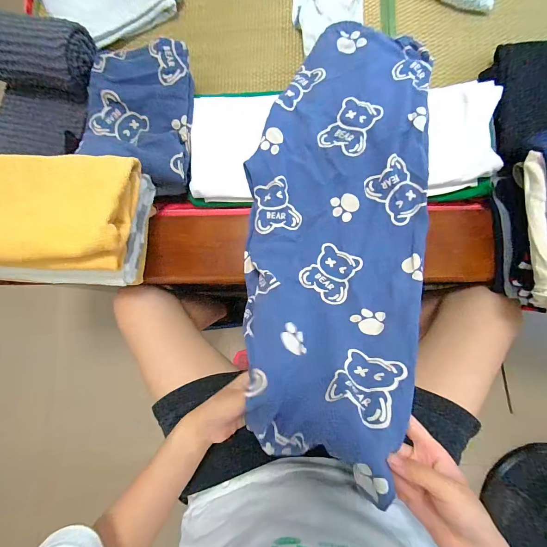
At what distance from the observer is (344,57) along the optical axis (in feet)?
1.734

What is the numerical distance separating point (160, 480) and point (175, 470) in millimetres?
18

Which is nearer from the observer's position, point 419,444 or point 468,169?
point 419,444

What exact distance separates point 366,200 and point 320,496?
16.46 inches

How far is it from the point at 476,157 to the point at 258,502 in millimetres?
585

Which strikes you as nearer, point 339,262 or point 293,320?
point 293,320

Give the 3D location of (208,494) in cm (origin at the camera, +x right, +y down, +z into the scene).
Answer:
(-8.5, 28.9, 40.3)

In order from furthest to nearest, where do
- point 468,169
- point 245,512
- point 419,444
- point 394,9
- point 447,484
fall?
point 394,9 → point 468,169 → point 245,512 → point 419,444 → point 447,484

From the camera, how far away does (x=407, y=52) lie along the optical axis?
1.748ft

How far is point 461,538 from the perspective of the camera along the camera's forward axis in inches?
11.08

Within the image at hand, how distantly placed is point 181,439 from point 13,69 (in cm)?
69.1

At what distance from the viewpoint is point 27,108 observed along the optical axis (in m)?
0.598

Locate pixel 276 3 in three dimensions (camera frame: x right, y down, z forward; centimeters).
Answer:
(0.5, -55.1, 62.9)

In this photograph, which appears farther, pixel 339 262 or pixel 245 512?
pixel 339 262

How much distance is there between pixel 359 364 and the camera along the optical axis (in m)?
0.381

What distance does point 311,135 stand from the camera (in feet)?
1.719

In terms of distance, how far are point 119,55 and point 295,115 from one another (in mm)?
322

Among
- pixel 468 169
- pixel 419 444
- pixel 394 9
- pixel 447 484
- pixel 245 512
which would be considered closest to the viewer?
pixel 447 484

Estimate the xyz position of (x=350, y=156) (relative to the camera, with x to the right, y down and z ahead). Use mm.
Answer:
(128, -196, 515)

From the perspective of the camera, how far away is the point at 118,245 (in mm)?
401

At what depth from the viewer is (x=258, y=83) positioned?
0.609 meters

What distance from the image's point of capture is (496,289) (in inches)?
19.29

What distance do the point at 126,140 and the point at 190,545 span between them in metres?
0.605
